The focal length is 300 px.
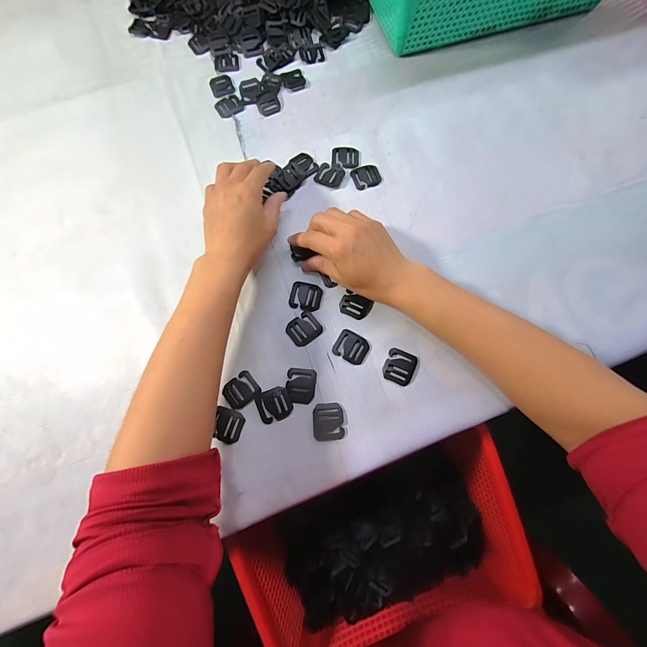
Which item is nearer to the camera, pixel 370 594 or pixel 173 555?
pixel 173 555

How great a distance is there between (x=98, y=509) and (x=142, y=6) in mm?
673

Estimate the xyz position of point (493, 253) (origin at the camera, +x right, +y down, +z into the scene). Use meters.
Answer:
(0.196, -0.081, 0.349)

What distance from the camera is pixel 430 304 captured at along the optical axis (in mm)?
283

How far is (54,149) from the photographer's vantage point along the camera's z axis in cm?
41.0

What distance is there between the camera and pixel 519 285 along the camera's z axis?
342mm

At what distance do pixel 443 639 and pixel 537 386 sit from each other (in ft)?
0.634

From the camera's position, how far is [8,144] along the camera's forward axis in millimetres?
415

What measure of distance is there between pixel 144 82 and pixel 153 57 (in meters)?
0.046

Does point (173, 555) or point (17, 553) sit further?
point (17, 553)

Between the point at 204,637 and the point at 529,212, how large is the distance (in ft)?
1.599

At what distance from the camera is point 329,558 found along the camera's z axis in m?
0.383

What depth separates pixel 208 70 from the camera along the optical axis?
43.6 centimetres

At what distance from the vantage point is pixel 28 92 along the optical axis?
44.4 centimetres

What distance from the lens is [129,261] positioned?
360mm

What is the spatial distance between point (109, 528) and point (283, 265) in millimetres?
272

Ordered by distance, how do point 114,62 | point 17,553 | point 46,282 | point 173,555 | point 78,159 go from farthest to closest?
point 114,62 → point 78,159 → point 46,282 → point 17,553 → point 173,555

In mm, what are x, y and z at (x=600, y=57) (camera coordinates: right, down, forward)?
(389, -373, 426)

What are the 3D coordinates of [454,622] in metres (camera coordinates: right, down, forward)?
(0.093, 0.212, 0.215)

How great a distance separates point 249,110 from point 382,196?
22.4 centimetres

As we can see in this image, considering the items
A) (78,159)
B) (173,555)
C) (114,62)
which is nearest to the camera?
(173,555)

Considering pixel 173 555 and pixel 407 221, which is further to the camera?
pixel 407 221

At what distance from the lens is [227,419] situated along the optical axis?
309mm
